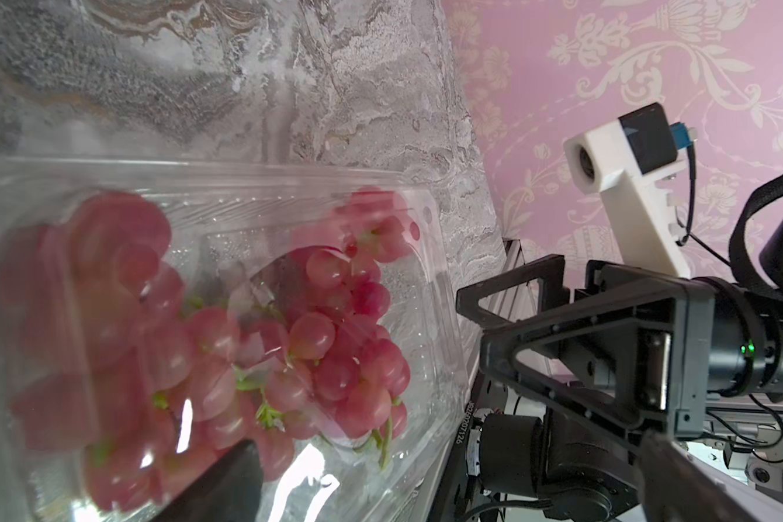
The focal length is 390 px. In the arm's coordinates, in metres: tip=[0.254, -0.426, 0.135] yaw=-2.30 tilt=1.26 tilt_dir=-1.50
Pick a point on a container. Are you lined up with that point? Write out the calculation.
Container: pixel (40, 517)
Spot straight below the gripper: (220, 429)
Offset right in the picture: about -0.025 m
Offset up in the picture: about -0.021 m
Picture right, in the arm's axes = (cos(yaw), sin(yaw)) = (cos(-2.30), sin(-2.30)) = (-0.666, -0.746)
Picture up, in the arm's axes = (-sin(yaw), cos(yaw)) = (0.746, -0.666)
Move = offset right * picture right + offset up * picture up = -0.025 * (-0.666, -0.746) + (-0.021) * (0.746, -0.666) = (0.001, 0.033) m
Goal = tip + move = (0.254, -0.426) + (0.001, 0.033) = (0.255, -0.393) m
Distance to move = sqrt(0.001^2 + 0.033^2) = 0.033 m
Lined up (within 0.02 m)? 0.033 >= 0.02, so no
